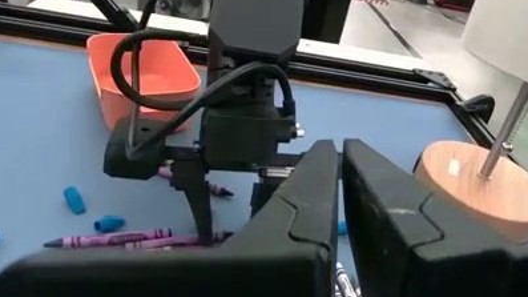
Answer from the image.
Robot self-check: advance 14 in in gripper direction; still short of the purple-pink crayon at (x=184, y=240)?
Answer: no
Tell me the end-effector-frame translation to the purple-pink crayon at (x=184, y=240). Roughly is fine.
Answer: You'd move 10 cm left, 18 cm down and 19 cm forward.
